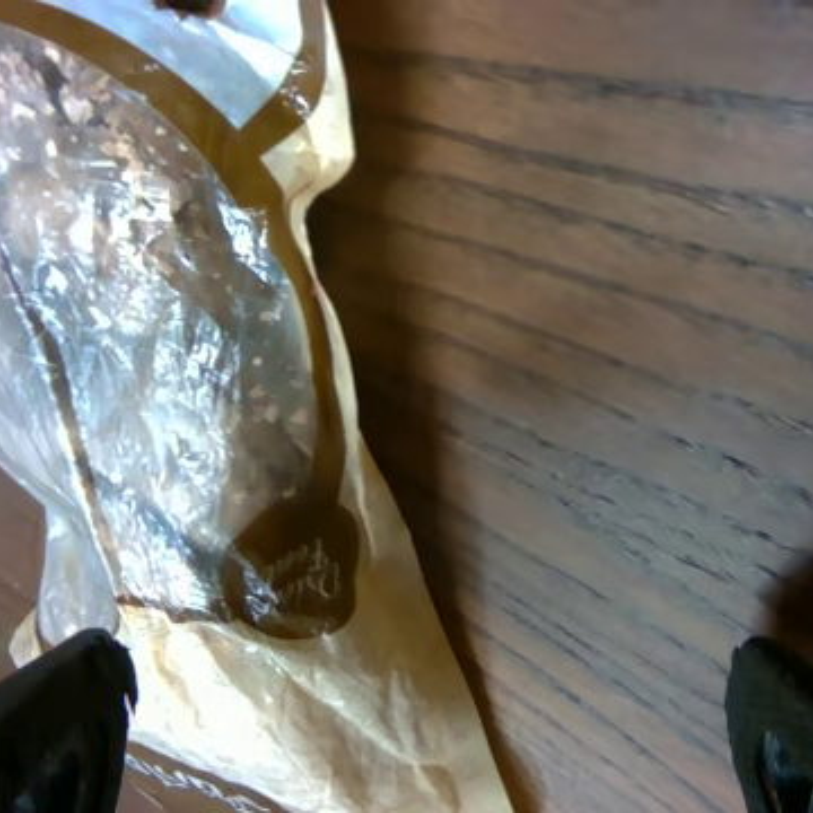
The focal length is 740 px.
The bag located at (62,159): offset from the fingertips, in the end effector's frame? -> left: 4.9 centimetres, then up: 6.1 centimetres, then forward: 2.5 centimetres
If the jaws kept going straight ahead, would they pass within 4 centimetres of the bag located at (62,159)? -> no
